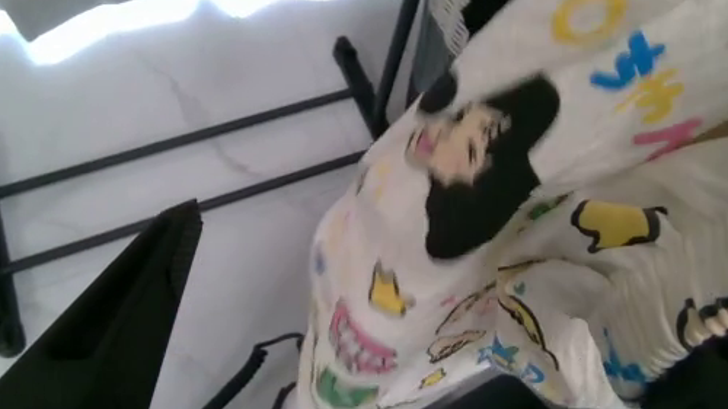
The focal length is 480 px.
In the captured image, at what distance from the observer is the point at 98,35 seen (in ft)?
3.072

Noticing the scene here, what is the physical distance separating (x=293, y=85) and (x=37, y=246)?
556 mm

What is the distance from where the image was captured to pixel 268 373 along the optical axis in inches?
29.11

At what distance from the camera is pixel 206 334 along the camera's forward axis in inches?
29.93

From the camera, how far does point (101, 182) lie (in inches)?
32.75

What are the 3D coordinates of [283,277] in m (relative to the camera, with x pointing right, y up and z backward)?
(-0.142, -0.128, -0.821)

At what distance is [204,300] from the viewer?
2.562 ft

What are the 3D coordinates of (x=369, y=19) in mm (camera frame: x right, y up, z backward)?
(10, 408, -1068)

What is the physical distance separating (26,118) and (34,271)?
0.984ft

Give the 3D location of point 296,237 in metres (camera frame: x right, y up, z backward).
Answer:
(-0.123, -0.062, -0.854)

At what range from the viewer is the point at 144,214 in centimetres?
82.1

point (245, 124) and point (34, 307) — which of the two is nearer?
point (34, 307)

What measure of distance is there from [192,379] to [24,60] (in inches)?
27.31

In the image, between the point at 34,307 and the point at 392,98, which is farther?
the point at 392,98

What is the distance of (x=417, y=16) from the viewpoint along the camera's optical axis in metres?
0.703

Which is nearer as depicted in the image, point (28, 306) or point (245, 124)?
point (28, 306)

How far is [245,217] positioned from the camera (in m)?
0.852

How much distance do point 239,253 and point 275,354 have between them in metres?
0.188

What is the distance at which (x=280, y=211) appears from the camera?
0.868 metres

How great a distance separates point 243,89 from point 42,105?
0.375 m

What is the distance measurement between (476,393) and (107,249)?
63.6cm
